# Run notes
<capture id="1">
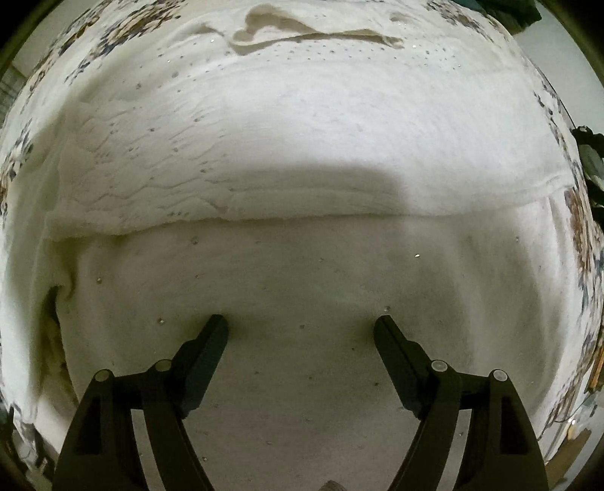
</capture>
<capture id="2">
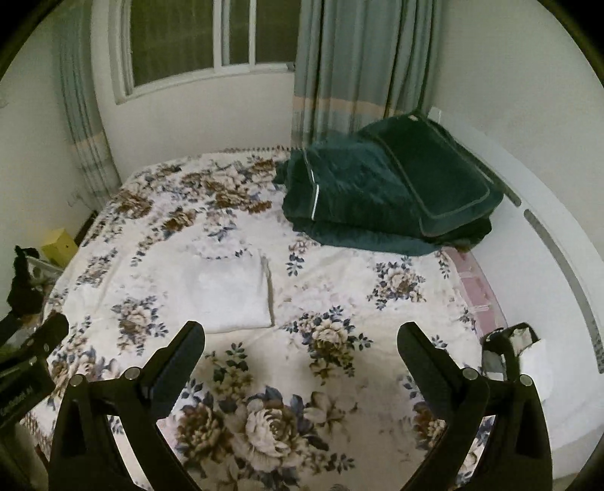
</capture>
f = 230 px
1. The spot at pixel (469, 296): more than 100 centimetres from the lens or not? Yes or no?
No.
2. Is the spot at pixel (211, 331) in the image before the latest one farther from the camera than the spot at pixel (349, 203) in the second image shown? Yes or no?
No.
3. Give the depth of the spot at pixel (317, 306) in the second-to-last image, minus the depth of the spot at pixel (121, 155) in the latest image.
-110.7 centimetres.
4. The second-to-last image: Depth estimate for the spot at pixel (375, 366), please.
Roughly 10.5 centimetres.
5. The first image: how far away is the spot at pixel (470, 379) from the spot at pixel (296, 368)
Roughly 7.9 centimetres.
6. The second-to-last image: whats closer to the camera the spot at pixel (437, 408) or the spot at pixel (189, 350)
The spot at pixel (437, 408).
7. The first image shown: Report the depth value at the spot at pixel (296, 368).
Roughly 10.5 centimetres.
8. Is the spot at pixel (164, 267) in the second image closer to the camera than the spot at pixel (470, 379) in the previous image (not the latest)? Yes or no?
No.
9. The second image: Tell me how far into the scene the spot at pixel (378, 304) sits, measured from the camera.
Roughly 61.2 centimetres.
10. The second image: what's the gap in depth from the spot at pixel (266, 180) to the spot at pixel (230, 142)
Roughly 32.0 centimetres.
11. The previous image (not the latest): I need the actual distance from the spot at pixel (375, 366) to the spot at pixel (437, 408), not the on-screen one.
Roughly 5.7 centimetres.
